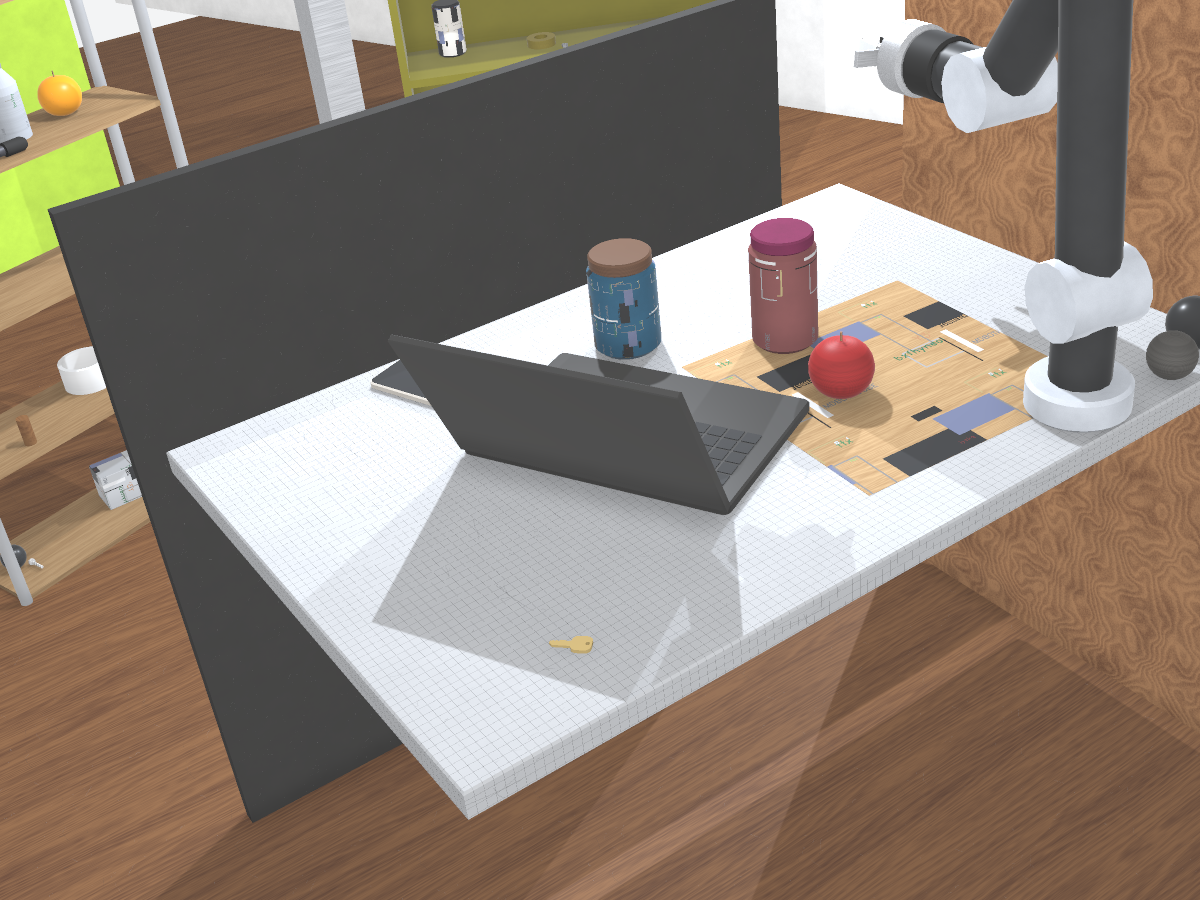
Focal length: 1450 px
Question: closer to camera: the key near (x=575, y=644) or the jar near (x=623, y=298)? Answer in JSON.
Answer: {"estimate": "key"}

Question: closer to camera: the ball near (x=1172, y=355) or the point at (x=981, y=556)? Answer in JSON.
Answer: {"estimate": "ball near (x=1172, y=355)"}

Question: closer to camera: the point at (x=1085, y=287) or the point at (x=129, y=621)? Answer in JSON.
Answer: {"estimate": "point at (x=1085, y=287)"}

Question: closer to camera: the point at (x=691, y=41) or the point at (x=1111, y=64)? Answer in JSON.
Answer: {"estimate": "point at (x=1111, y=64)"}

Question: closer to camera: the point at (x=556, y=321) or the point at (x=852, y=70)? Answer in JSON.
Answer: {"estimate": "point at (x=556, y=321)"}

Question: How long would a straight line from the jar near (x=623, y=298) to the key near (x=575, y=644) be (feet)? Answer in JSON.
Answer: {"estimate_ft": 1.6}

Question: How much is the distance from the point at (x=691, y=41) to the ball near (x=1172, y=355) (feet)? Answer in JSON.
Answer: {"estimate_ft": 2.6}

